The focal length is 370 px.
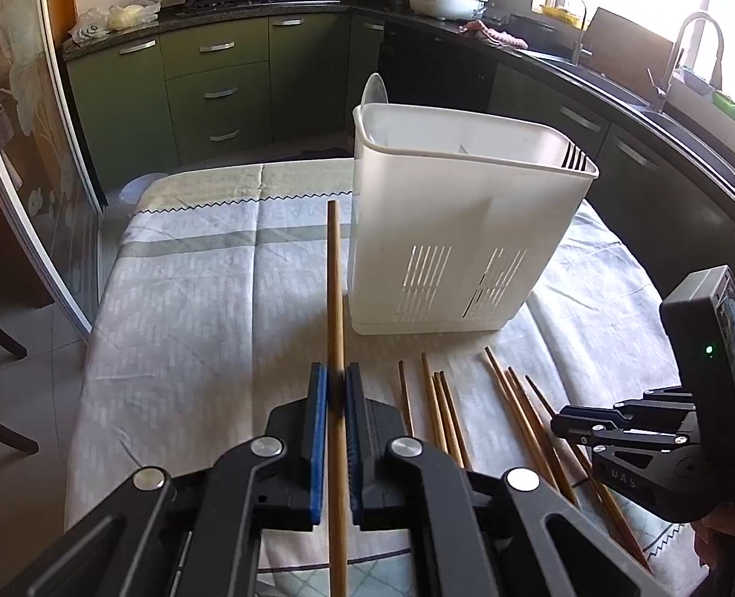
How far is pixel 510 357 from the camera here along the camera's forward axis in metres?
0.29

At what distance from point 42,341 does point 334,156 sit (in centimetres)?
156.7

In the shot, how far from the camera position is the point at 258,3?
122.3cm

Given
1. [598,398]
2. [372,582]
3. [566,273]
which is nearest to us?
[372,582]

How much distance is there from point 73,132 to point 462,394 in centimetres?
162.8

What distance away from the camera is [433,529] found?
5.6 centimetres

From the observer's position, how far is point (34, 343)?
0.93 m

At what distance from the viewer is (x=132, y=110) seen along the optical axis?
47.04 inches

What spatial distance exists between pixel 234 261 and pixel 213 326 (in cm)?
7.4

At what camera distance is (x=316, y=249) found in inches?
13.57

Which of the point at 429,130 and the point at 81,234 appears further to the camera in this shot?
the point at 81,234

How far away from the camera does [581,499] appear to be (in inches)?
8.32

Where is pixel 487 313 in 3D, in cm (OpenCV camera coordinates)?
(9.4, 1.2, 28.1)

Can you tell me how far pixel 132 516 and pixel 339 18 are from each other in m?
1.86

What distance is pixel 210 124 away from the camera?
4.802 ft

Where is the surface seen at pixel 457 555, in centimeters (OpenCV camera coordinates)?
(1.6, 4.2, 4.9)

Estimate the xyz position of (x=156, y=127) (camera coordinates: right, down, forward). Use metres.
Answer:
(-0.911, -0.747, 1.319)

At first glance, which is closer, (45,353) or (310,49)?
(45,353)

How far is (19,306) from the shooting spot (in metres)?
1.01

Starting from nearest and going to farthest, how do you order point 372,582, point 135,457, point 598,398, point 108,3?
point 372,582 < point 135,457 < point 598,398 < point 108,3

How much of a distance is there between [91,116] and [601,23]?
2090mm

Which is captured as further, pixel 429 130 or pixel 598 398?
pixel 598 398

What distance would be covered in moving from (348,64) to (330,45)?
0.15 meters
